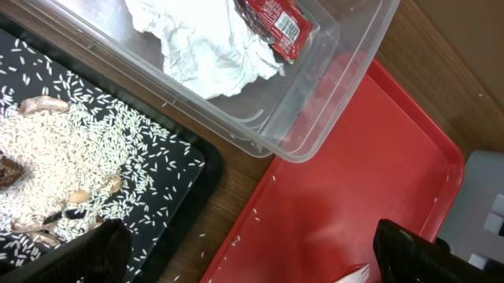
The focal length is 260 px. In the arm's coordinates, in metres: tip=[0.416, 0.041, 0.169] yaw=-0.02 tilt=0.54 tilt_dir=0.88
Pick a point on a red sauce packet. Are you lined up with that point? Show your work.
Red sauce packet: at (289, 27)
Where the gripper would land: (190, 167)
Offset right in the picture ~ 0.100 m
Offset up in the picture ~ 0.149 m
Picture right, in the arm's axes = (cos(yaw), sin(yaw)) = (cos(-0.02), sin(-0.02)) = (1.000, -0.020)
Picture up, in the arm's axes = (-sin(yaw), cos(yaw)) = (0.020, 1.000)
Move = offset right * picture right + offset up * picture up = 0.100 * (1.000, -0.020) + 0.149 * (0.020, 1.000) = (0.103, 0.147) m
New position = tip + move = (0.416, 0.041) + (0.103, 0.147) = (0.519, 0.188) m
Length of the move = sqrt(0.103**2 + 0.147**2) = 0.179 m
Lined up (within 0.02 m)? 0.179 >= 0.02, so no
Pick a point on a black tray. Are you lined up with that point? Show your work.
Black tray: at (203, 176)
Where the gripper would land: (190, 167)
Offset right in the picture ~ 0.013 m
Offset up in the picture ~ -0.010 m
Picture right, in the arm's axes = (cos(yaw), sin(yaw)) = (cos(-0.02), sin(-0.02)) = (1.000, -0.020)
Picture up, in the arm's axes = (-sin(yaw), cos(yaw)) = (0.020, 1.000)
Move = offset right * picture right + offset up * picture up = 0.013 * (1.000, -0.020) + (-0.010) * (0.020, 1.000) = (0.013, -0.010) m
New position = tip + move = (0.416, 0.041) + (0.013, -0.010) = (0.429, 0.031) m
Length of the move = sqrt(0.013**2 + (-0.010)**2) = 0.016 m
Lined up (within 0.02 m)? 0.016 < 0.02, so yes
